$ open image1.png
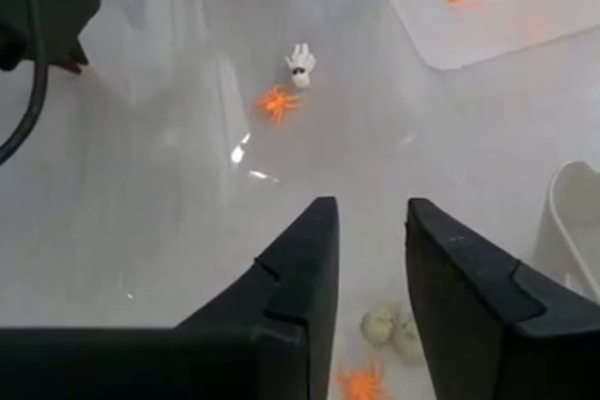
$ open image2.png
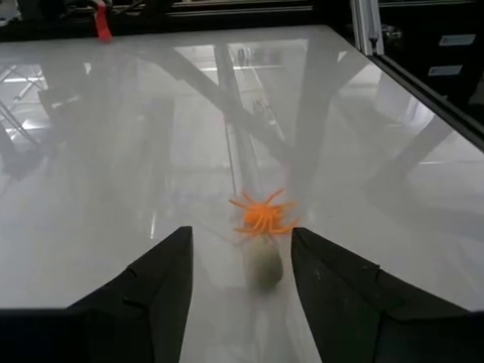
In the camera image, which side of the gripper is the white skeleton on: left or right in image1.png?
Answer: left
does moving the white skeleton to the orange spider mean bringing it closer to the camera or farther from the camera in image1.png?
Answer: closer
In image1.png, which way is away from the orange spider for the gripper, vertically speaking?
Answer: up
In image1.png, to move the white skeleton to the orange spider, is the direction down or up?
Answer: down
